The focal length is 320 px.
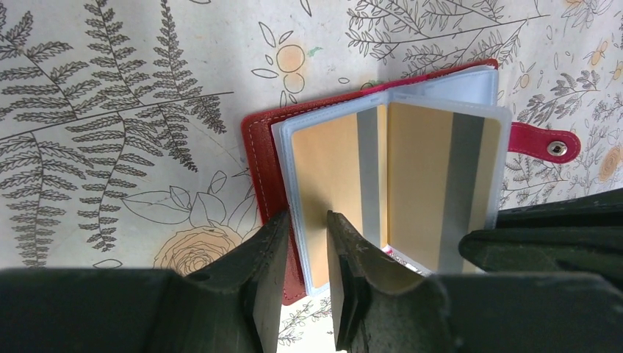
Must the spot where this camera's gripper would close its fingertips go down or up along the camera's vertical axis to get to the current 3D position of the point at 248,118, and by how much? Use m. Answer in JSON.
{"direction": "up", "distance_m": 0.044}

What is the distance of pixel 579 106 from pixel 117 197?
1.086ft

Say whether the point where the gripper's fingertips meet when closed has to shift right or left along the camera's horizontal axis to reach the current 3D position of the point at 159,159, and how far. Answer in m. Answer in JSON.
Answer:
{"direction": "left", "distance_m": 0.056}

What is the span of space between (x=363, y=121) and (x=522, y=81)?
0.139 m

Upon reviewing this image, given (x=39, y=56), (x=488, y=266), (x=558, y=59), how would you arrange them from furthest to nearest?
(x=558, y=59) → (x=488, y=266) → (x=39, y=56)

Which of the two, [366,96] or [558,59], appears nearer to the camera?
[366,96]

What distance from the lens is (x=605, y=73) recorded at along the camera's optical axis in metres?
0.260

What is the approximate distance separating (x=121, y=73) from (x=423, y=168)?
0.418 ft

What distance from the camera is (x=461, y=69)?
0.589ft

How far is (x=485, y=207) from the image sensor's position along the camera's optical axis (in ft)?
0.419

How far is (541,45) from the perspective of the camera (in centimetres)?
20.8

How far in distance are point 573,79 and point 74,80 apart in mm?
312

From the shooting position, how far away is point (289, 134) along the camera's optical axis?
12.8 cm

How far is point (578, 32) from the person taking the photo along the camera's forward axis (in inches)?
8.77

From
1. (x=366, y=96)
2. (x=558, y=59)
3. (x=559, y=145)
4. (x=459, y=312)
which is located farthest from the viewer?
(x=558, y=59)

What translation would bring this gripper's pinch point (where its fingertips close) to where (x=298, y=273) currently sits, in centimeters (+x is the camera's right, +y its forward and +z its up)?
(-0.5, 1.0, -2.9)

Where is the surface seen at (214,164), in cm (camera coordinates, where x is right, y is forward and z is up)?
(-4.1, 13.0, 0.6)

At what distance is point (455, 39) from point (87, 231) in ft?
0.638

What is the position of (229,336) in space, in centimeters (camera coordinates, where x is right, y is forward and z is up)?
(-1.5, 5.5, -2.7)

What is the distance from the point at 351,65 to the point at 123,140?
100 mm

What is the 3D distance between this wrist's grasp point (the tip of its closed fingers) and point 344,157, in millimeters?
34

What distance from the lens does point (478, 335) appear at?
29 mm

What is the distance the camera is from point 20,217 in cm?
10.5

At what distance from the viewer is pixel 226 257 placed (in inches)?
3.52

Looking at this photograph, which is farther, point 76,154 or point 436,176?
point 436,176

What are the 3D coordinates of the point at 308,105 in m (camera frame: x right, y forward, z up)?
(-0.002, 0.140, 0.033)

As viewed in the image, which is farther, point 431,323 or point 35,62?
point 35,62
